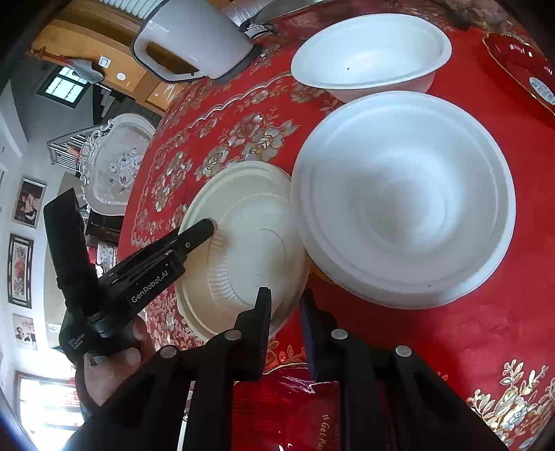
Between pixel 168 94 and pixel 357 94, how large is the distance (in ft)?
4.357

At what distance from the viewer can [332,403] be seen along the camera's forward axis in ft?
0.394

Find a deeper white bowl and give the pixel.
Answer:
(371, 52)

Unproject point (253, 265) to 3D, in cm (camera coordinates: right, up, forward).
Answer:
(-2.5, -2.3, 18.2)

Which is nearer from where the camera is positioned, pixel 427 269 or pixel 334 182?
pixel 427 269

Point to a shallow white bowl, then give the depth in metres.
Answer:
(406,201), 0.127 metres

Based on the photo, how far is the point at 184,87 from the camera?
88.4 centimetres

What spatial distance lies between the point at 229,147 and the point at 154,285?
216 mm

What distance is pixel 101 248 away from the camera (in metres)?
2.544

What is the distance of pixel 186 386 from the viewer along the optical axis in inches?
2.51

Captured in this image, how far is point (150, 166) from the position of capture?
1.648ft

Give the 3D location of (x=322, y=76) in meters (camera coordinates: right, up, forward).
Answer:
(0.039, 0.160, 0.164)

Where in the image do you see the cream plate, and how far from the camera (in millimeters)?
(250, 250), 187 millimeters

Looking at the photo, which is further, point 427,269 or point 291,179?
point 291,179

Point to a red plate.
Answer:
(520, 66)

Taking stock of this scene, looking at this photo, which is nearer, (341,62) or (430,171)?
(430,171)

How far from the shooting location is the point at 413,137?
0.373ft

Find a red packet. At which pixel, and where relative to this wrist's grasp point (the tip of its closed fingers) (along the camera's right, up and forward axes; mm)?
(312, 416), offset (22, -102, -7)

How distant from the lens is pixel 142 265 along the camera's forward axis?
0.411 feet

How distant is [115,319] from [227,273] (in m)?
0.111

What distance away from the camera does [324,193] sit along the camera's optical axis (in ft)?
0.423

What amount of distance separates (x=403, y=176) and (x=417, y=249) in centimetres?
5.3
